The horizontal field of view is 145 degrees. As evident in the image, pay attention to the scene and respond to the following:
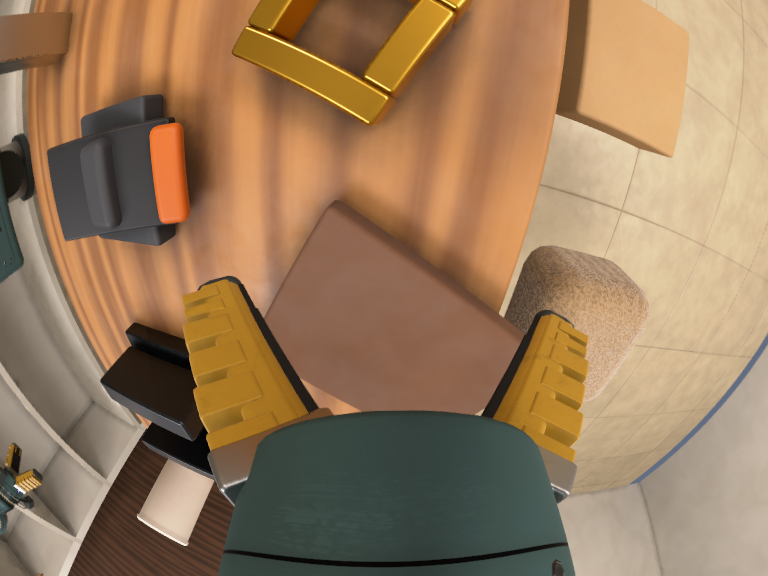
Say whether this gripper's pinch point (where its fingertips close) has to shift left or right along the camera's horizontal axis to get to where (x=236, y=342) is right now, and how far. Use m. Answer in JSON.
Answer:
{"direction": "left", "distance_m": 0.042}

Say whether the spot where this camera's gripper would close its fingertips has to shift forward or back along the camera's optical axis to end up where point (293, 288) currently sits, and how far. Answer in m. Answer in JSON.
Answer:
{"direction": "forward", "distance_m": 0.083}

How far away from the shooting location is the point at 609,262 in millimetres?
504

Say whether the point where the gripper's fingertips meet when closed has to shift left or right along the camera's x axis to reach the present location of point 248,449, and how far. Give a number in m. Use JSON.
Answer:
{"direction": "left", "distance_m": 0.028}

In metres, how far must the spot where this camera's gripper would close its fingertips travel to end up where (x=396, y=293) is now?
0.076

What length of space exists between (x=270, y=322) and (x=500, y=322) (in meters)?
0.170

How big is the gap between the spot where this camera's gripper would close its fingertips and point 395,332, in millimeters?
93

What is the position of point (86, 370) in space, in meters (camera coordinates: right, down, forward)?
(-1.487, 0.412, 0.956)

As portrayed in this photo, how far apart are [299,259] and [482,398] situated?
0.601ft

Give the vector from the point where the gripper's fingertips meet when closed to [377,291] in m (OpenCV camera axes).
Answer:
(-0.007, -0.013, 0.076)

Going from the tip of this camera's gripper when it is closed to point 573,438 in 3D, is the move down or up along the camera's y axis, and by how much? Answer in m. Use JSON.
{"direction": "down", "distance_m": 0.023}

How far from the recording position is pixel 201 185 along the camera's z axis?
0.624 ft

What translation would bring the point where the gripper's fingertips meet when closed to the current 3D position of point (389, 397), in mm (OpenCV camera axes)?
(2, 78, 131)

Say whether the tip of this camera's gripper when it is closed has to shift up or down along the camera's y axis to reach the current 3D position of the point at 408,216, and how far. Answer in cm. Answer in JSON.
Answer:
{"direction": "up", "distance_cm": 6.0}

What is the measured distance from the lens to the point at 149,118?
0.481 ft

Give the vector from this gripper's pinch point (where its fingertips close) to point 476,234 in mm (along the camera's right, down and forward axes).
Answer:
(57, -49, 70)

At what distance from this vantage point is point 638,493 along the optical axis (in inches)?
78.89

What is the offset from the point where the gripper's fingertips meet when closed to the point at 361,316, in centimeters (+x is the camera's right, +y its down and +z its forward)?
(-1.8, 0.4, 8.8)

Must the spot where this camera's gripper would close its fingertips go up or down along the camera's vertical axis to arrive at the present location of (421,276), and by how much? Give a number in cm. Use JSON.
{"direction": "up", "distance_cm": 2.2}

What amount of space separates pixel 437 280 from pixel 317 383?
0.142 m
